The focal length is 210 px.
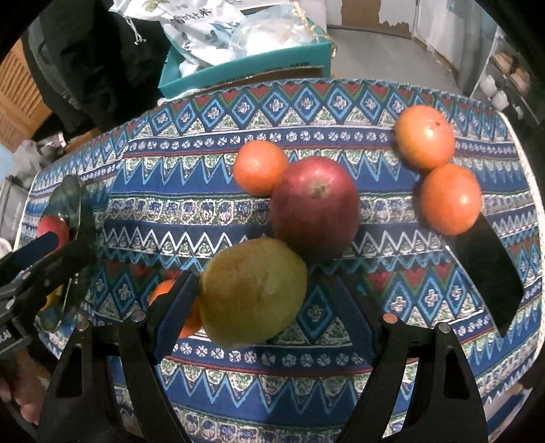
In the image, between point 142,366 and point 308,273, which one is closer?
point 142,366

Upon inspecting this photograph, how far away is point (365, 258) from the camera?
0.162 metres

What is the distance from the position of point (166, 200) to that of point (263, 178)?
0.105 meters

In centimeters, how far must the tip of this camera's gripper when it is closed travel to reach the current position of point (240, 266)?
2.5

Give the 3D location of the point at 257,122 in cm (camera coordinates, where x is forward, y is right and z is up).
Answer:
(21.1, -0.7, 10.6)

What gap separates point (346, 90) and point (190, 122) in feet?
0.608

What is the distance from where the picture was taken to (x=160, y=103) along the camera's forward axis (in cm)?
36.7

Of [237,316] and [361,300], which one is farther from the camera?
[237,316]

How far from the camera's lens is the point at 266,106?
21.0 cm

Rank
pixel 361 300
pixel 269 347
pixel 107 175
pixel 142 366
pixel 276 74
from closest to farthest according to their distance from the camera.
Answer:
pixel 142 366 < pixel 361 300 < pixel 269 347 < pixel 107 175 < pixel 276 74

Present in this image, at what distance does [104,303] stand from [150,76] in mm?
590

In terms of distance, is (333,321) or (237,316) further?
(333,321)

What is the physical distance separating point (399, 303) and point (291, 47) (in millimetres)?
413

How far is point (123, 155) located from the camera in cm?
20.8

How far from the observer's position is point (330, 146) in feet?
0.636

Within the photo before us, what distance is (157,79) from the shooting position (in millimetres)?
457

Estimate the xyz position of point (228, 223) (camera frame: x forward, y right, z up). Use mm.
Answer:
(187, -32, -2)

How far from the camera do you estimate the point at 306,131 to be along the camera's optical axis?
7.88 inches

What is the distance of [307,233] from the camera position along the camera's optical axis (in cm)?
12.9

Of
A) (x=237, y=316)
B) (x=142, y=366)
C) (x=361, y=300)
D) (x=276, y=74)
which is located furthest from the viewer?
(x=276, y=74)

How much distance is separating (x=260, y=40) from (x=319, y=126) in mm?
293

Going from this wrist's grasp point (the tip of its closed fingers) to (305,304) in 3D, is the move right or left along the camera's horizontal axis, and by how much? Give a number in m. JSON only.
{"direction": "right", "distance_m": 0.033}

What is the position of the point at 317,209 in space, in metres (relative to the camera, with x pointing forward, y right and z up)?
(0.125, 0.033, 0.007)

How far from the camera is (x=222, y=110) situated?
218 millimetres

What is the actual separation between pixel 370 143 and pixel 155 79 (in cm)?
60.6

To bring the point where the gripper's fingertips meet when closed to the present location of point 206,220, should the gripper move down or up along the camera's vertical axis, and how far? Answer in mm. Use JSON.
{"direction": "up", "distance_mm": 36}

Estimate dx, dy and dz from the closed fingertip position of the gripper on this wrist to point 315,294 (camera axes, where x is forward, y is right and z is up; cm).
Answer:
(3.0, 4.1, -2.4)
